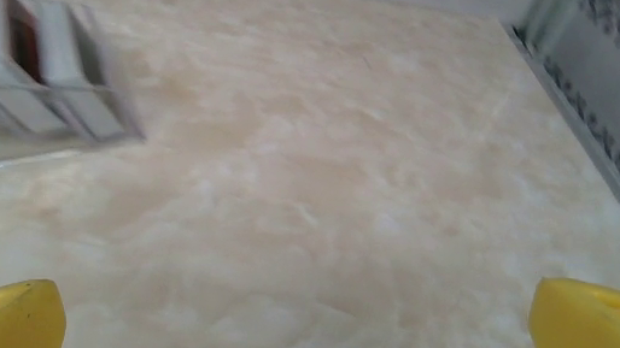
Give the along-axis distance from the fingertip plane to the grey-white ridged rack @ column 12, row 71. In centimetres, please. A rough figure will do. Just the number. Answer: 17
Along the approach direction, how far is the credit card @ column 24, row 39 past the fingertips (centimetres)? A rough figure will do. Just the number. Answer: 21
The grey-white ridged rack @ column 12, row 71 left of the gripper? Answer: Yes
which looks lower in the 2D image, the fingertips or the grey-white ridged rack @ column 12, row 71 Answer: The fingertips
